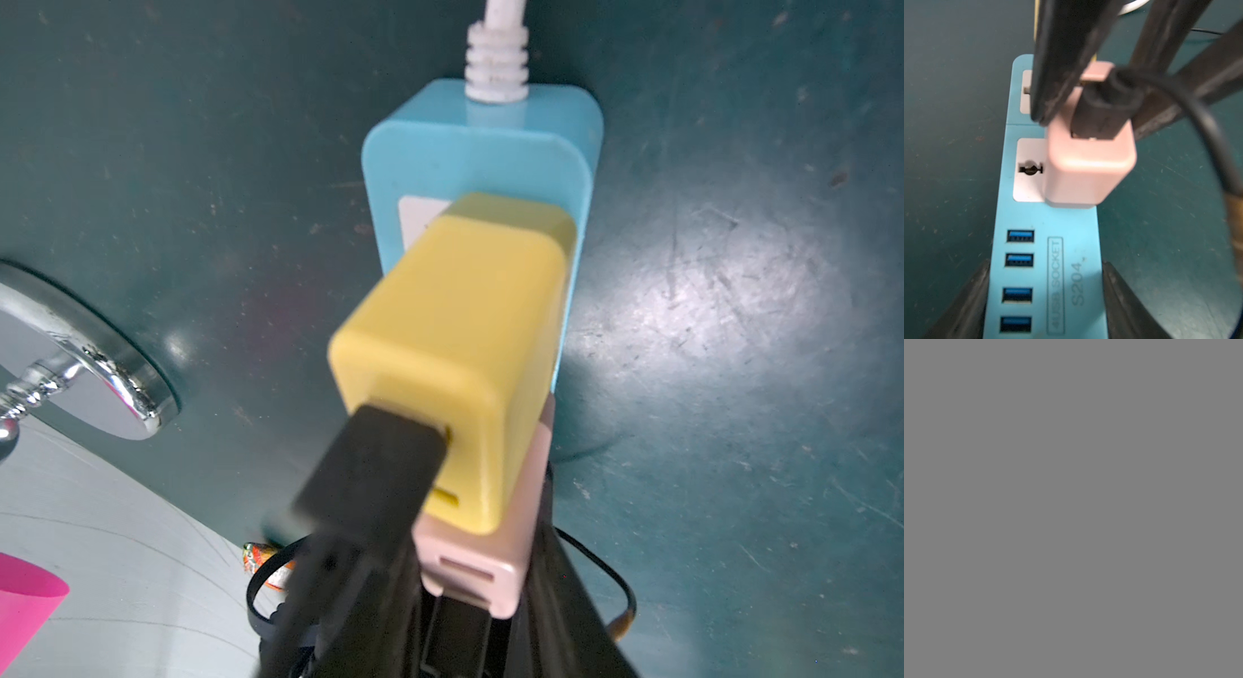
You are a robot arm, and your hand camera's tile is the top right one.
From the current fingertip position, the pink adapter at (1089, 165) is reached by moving 1.4 centimeters to the right, 6.1 centimeters up and 0.8 centimeters back.
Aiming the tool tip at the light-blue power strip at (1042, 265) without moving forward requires 0.2 centimeters to the left and 1.2 centimeters up.
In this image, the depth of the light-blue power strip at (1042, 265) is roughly 8.5 centimeters.
